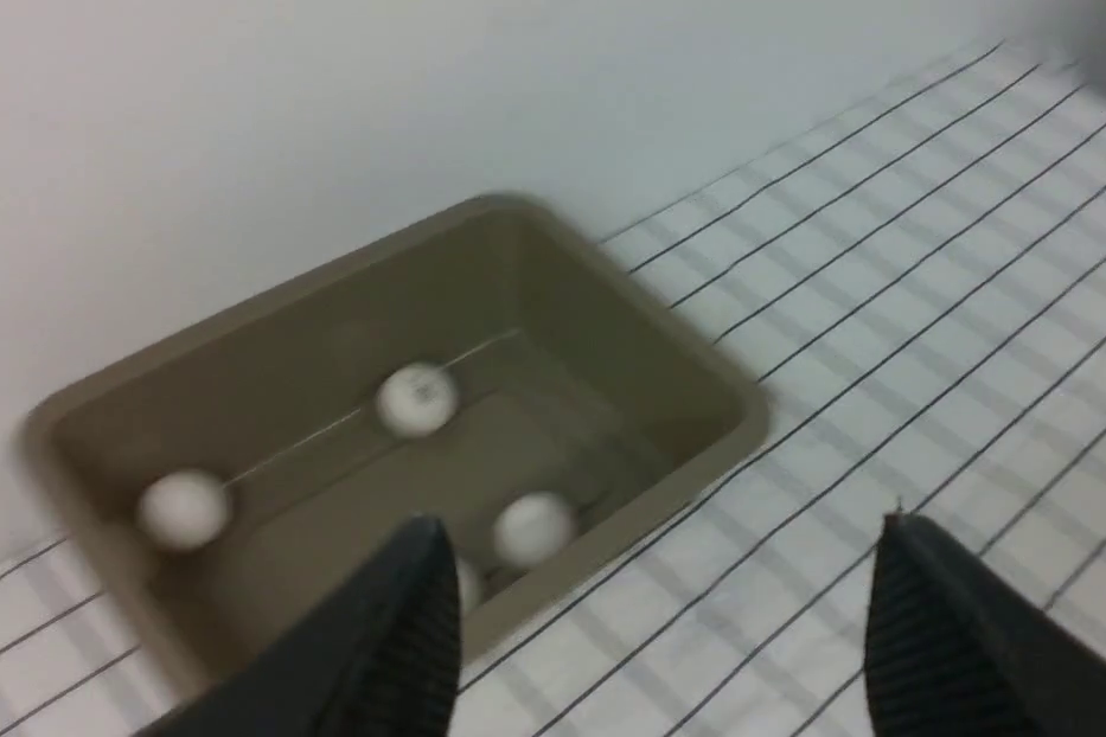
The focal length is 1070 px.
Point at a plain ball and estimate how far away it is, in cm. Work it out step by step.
Location: (185, 501)
Edge pixels: (169, 474), (199, 548)
Size in pixels = sqrt((199 - 169)**2 + (548 - 474)**2) = 80 px
Physical size ~ 4.1 cm
Distance from the camera = focal length * physical size / size in pixels = 1070 * 4.1 / 80 = 54.8 cm
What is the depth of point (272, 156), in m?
0.51
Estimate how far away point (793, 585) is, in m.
0.56
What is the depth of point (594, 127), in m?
0.64
